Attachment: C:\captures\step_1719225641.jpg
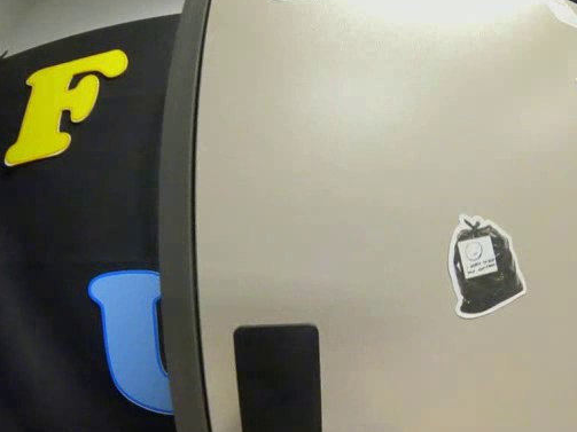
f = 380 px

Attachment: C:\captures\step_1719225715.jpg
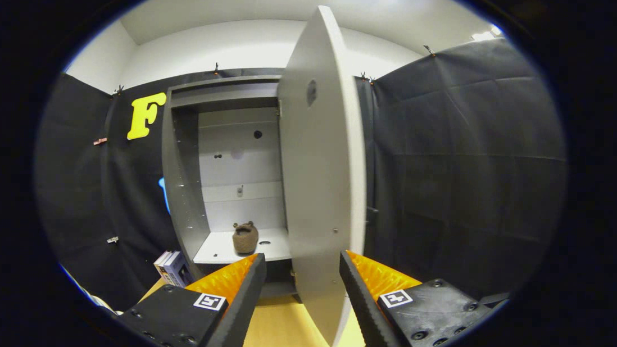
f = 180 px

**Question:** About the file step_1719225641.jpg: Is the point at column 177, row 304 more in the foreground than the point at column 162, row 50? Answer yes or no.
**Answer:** yes

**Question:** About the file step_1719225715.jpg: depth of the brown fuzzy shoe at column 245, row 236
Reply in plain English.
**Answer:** I'd estimate 20.7 inches.

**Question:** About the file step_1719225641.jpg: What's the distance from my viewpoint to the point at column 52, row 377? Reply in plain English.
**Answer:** The depth is 21.6 inches.

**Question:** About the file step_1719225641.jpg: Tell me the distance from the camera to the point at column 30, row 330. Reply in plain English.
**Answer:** It's 22.5 inches away.

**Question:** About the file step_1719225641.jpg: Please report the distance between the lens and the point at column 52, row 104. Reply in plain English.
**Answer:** It's about 26.7 inches away.

